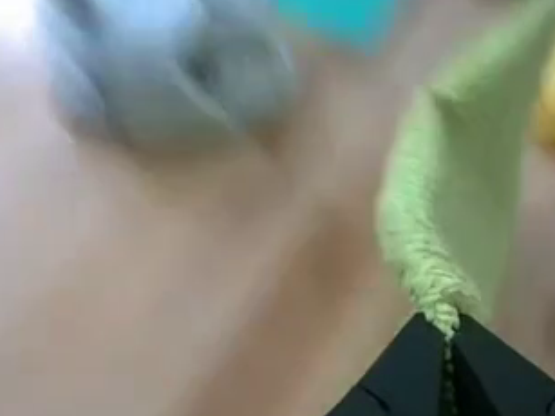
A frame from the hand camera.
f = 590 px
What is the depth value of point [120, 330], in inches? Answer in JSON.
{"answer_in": 11.0}

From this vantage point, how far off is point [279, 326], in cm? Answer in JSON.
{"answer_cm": 28.9}

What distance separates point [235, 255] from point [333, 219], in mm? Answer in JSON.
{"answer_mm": 61}

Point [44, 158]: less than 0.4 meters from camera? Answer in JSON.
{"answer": true}

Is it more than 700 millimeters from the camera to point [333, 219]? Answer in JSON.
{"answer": false}

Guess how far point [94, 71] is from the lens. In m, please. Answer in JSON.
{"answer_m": 0.340}

